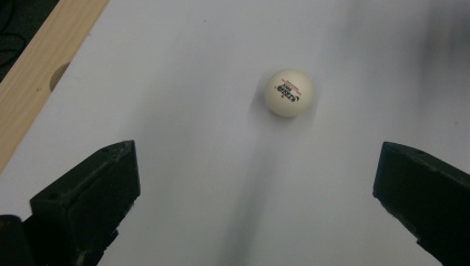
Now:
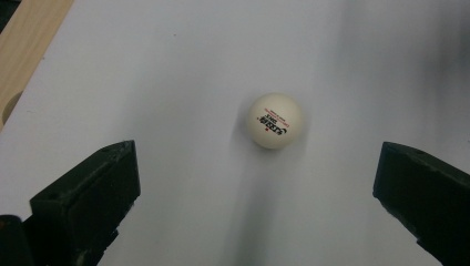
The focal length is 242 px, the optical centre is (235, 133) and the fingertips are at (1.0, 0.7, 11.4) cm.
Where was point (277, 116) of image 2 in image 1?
[292, 85]
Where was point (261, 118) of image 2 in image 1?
[278, 86]
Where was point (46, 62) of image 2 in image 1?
[91, 38]
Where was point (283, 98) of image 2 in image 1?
[297, 72]
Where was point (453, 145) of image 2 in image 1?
[443, 125]
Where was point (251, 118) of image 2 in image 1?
[269, 87]
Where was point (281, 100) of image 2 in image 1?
[295, 74]
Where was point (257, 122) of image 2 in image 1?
[275, 90]
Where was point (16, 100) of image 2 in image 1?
[62, 71]
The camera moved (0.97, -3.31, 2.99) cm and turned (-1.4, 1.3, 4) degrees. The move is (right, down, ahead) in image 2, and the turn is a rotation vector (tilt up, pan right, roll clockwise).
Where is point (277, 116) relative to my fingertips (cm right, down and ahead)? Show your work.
Same point in image 1: (292, 85)
Lens distortion: small
With the camera's turn undone = (292, 85) rotated by (1.4, -1.3, -4) degrees = (283, 75)
Shift in y = 75 - 116 = -41 px
Pixels from centre = 75 - 133 = -58 px
Depth = (focal length · move down - pixels from centre · move ahead) / shift = (242 · (-3.31) - (-58) · 2.99) / (-41) = (-801.02 - (-173.42)) / (-41) = -627.6 / (-41) = 15.3 cm
Right of the camera = (x - centre x) · depth / focal length = (277 - 235) · 15.3 / 242 = 2.7 cm
Down from the camera = (y - centre y) · depth / focal length = (116 - 133) · 15.3 / 242 = -1.1 cm
From the fingertips = (right, down, depth) - fingertips = (2.7, -1.1, 15.3) - (1.0, 0.7, 11.4) = (1.7, -1.8, 3.9) cm
If I closed now, would that point be between the fingertips? no
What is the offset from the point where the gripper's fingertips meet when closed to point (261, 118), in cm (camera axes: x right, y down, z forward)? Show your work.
Same point in image 1: (278, 86)
Lens distortion: small
With the camera's turn undone = (278, 86) rotated by (1.4, -1.3, -4) degrees = (269, 77)
Shift in y = 77 - 118 = -41 px
Pixels from centre = 77 - 133 = -56 px
Depth = (focal length · move down - pixels from centre · move ahead) / shift = (242 · (-3.31) - (-56) · 2.99) / (-41) = (-801.02 - (-167.44)) / (-41) = -633.58 / (-41) = 15.5 cm
Right of the camera = (x - centre x) · depth / focal length = (261 - 235) · 15.5 / 242 = 1.7 cm
Down from the camera = (y - centre y) · depth / focal length = (118 - 133) · 15.5 / 242 = -1.0 cm
From the fingertips = (right, down, depth) - fingertips = (1.7, -1.0, 15.5) - (1.0, 0.7, 11.4) = (0.7, -1.7, 4.1) cm
If I closed now, would that point be between the fingertips? no
